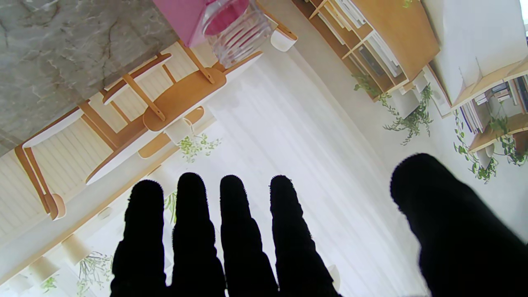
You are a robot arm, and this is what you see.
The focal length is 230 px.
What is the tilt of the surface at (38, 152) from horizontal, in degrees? Approx. 76 deg.
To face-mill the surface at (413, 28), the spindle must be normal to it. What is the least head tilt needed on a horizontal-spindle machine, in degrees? Approx. 4 deg.
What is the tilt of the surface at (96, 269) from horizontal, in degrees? Approx. 74 deg.
